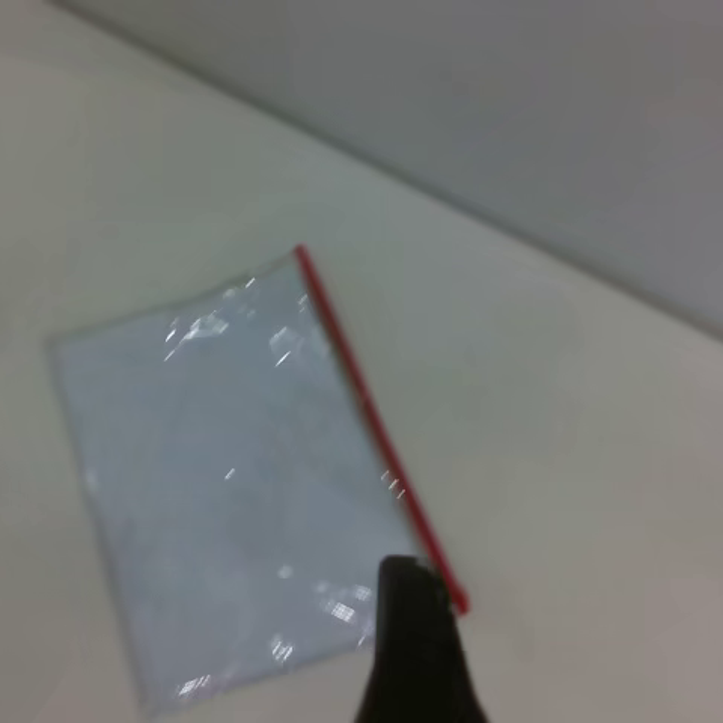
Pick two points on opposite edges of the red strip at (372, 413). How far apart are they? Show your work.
True size ~ 33.6 cm
Edge pixels: (296, 249), (465, 613)
Apparent size = sqrt((465 - 296)**2 + (613 - 249)**2) = 401 px
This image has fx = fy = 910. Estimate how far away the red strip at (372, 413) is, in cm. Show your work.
Depth = focal length * true size / apparent size = 910 * 33.6 / 401 = 76.2 cm
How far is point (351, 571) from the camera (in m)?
0.661
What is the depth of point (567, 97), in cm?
64.3
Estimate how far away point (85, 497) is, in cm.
69.6
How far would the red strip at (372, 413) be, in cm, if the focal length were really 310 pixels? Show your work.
Depth = focal length * true size / apparent size = 310 * 33.6 / 401 = 26.0 cm
